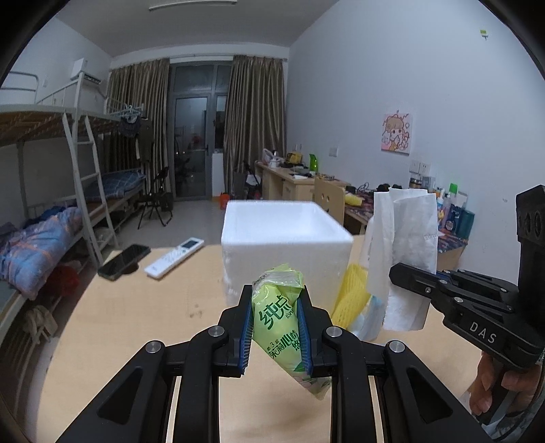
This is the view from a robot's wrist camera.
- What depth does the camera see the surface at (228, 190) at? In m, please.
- 3.522 metres or so.
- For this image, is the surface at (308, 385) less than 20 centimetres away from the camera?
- Yes.
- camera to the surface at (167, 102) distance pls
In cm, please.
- 271.6 centimetres or so.
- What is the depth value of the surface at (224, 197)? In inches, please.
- Roughly 125.9 inches from the viewpoint.
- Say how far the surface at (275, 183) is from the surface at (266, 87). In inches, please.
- About 81.3 inches, straight-line.
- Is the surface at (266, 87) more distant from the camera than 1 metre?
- Yes.
